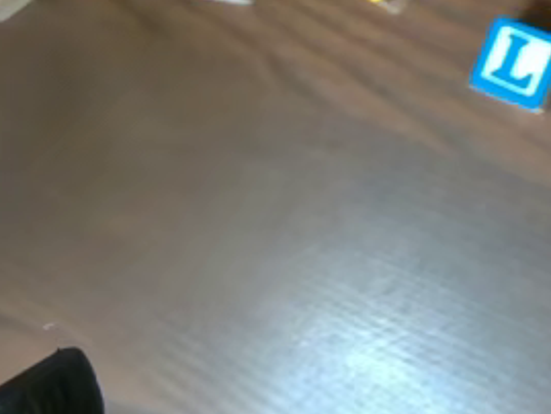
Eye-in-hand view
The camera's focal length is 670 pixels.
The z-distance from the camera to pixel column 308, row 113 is 32.7 cm.
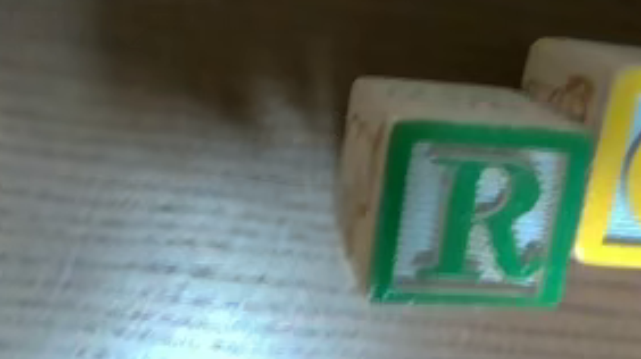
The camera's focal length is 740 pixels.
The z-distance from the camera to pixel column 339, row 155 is 13.2 cm.
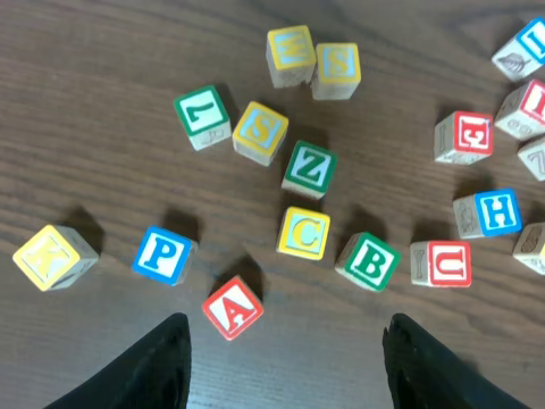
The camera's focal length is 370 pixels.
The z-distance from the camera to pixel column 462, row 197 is 28.3 cm.
